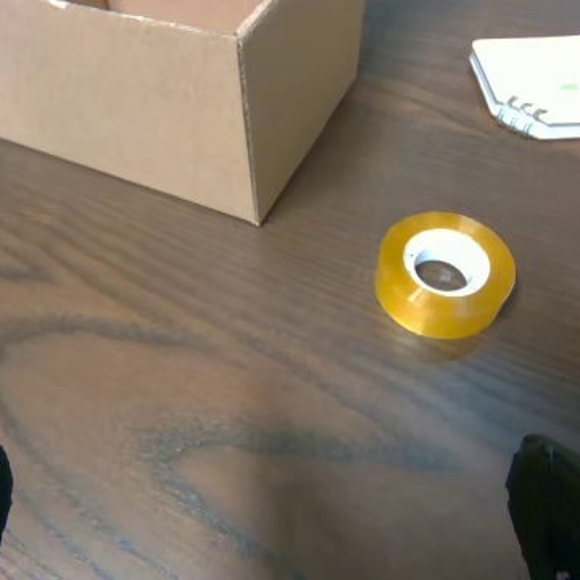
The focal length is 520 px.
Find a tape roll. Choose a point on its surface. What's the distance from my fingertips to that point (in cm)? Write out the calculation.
Where the fingertips would meet: pixel (250, 479), depth ≈ 9.5 cm
Tape roll: pixel (437, 236), depth ≈ 22.9 cm
Ahead = object depth - fingertip depth = 22.9 - 9.5 = 13.4 cm
Right of the fingertips ≈ 8.2 cm
Down from the fingertips ≈ -5.8 cm
Distance = √(ahead² + right² + down²) = √(13.4² + 8.2² + (-5.8)²) = 16.7 cm
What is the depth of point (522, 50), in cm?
30.4
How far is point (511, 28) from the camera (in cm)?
34.0
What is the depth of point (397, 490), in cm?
18.9
